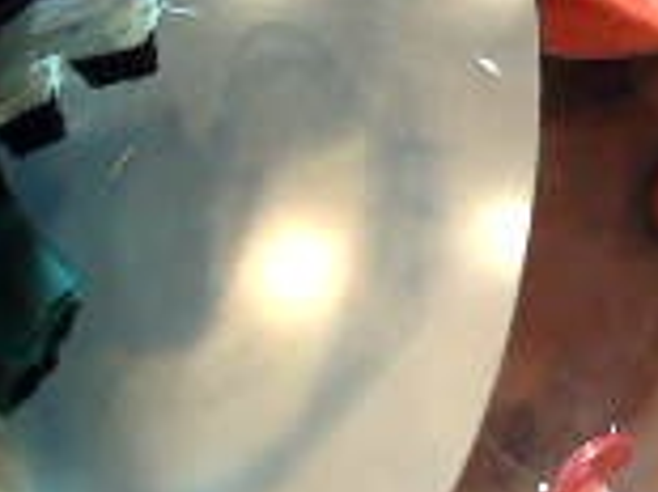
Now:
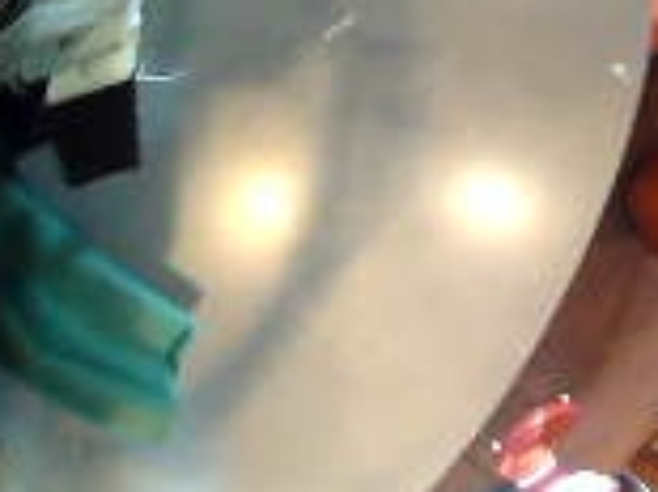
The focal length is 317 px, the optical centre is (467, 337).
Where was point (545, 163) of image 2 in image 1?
[393, 225]
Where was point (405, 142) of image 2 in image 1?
[204, 261]
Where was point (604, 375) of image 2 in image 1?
[656, 398]
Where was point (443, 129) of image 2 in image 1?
[239, 234]
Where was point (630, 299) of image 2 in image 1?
out of view
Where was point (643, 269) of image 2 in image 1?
out of view
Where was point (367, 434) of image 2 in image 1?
out of view
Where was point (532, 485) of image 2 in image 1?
out of view
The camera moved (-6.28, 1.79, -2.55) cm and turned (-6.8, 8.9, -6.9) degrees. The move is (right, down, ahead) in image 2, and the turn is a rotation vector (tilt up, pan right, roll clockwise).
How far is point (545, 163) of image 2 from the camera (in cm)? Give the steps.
Same point in image 1: (393, 225)
Lens distortion: too large to triangulate
Depth by eye ~ 11.2 cm
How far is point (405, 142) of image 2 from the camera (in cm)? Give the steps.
Same point in image 1: (204, 261)
Lens distortion: too large to triangulate
Depth by eye ~ 8.2 cm
